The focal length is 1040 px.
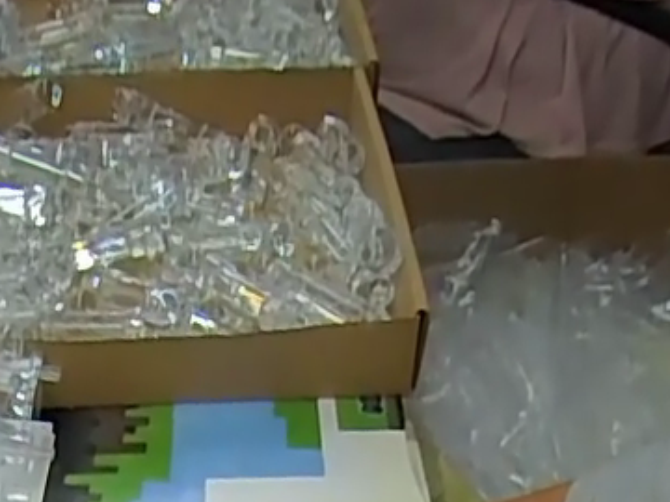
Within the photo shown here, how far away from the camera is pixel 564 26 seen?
954 millimetres

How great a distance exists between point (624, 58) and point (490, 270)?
230 millimetres

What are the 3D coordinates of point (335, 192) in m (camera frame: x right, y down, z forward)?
(0.000, -0.036, 0.658)

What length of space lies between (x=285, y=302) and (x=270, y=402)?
0.053 meters

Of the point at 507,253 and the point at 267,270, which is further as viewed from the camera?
the point at 507,253

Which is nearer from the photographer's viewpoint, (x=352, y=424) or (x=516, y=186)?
(x=352, y=424)

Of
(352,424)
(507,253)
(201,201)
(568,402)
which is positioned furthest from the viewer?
(507,253)

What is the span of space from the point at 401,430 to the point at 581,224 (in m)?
0.422

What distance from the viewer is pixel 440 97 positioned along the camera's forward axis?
1.014 meters

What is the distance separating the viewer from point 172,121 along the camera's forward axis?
2.327 ft

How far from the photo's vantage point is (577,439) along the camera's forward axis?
81.2 centimetres

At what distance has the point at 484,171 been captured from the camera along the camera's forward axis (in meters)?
0.889

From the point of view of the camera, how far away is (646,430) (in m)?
0.829

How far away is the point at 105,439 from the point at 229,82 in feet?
0.987

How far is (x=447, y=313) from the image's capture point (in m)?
0.891

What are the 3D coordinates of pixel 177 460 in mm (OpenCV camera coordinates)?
(-77, 103, 500)

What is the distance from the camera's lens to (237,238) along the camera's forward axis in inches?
23.25

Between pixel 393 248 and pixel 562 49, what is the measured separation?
0.482 m

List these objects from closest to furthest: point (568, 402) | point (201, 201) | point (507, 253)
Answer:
point (201, 201) < point (568, 402) < point (507, 253)

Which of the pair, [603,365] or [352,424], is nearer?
[352,424]

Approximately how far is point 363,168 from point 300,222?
7.7 cm

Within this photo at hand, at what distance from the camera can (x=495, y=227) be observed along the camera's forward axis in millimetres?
880

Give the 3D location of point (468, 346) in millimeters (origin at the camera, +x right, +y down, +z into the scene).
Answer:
(109, 79, 870)
